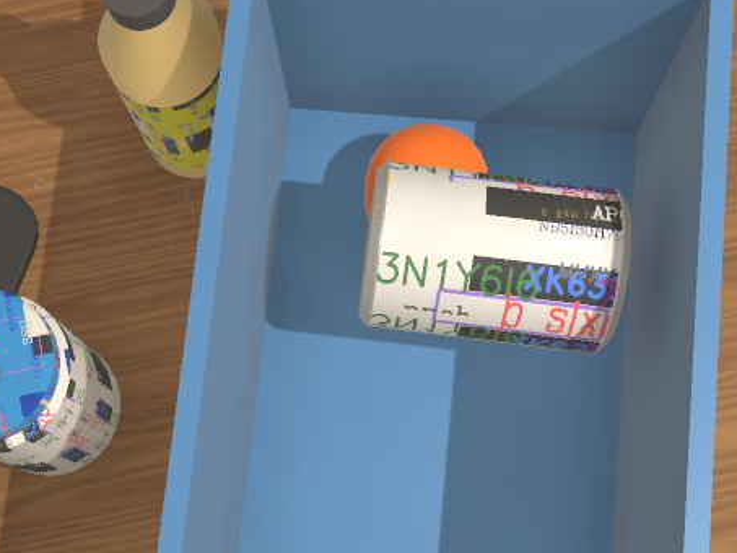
The distance from the camera to the jar at (10,383) comes out to 54 centimetres.
The depth of the bottle at (161,57) is 57 centimetres.
The direct distance between the spot at (495,269) and the jar at (10,383) works out to 21 centimetres.
Relative to the camera, the spot at (272,509) sits at a depth of 65 centimetres.
